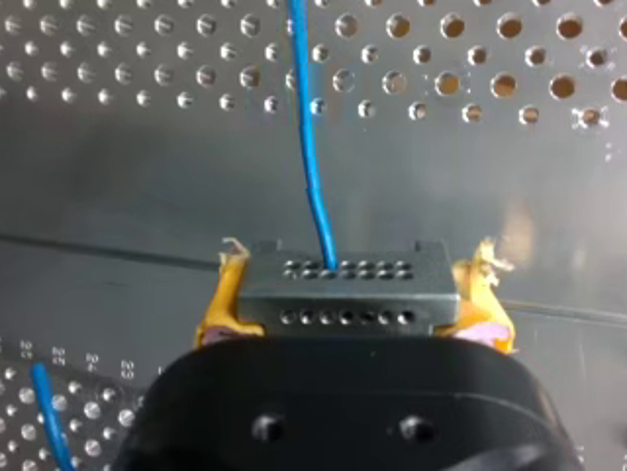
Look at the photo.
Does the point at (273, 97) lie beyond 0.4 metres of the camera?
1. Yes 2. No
2
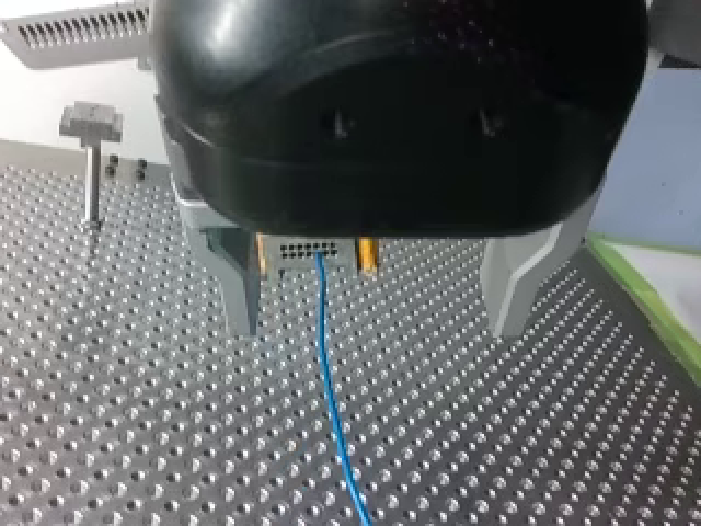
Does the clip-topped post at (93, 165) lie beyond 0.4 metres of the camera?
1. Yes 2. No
1
